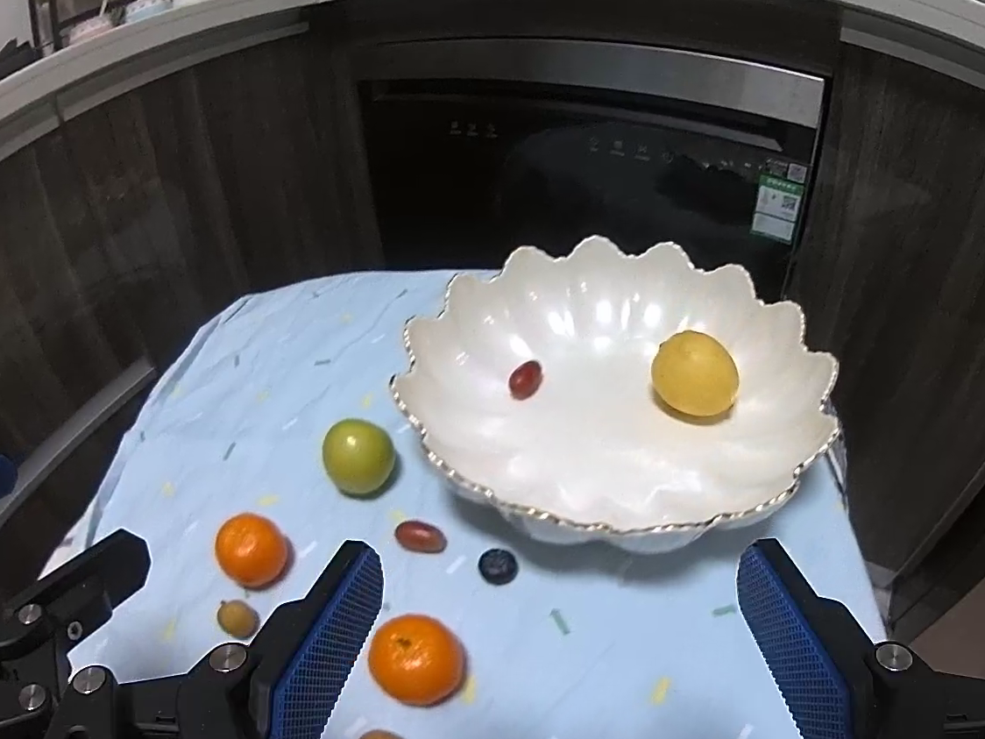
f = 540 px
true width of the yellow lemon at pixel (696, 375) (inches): 2.6
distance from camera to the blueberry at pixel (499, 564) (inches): 11.4
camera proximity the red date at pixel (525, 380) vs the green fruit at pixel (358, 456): green fruit
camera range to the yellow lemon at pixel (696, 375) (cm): 35.3
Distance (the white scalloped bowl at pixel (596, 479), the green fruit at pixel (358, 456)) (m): 0.149
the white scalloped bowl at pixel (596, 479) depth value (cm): 33.9
